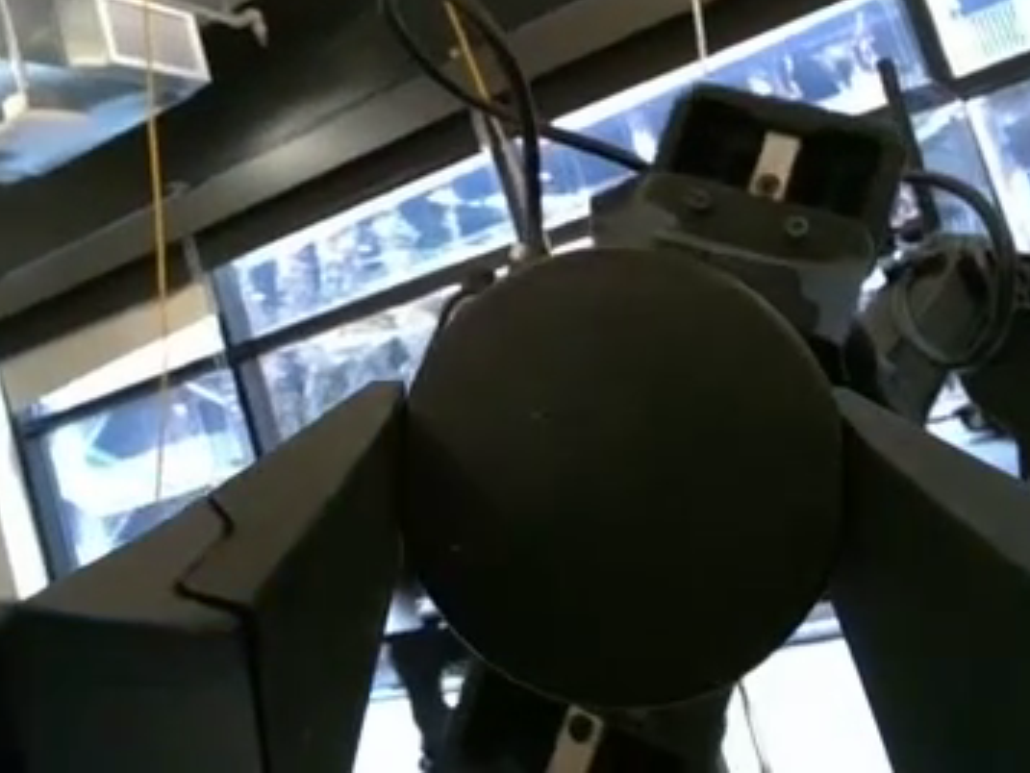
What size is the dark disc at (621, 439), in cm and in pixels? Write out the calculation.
True size ≈ 4.5 cm
Opposite edges: (621, 252), (621, 705)
Apparent size = 705 - 252 = 453 px
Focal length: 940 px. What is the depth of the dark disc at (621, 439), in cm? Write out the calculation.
Depth = focal length * true size / apparent size = 940 * 4.5 / 453 = 9.3 cm
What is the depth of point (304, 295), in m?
4.068
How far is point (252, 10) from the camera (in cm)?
382.8
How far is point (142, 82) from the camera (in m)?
3.390
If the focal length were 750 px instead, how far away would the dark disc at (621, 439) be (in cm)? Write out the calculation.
Depth = focal length * true size / apparent size = 750 * 4.5 / 453 = 7.5 cm
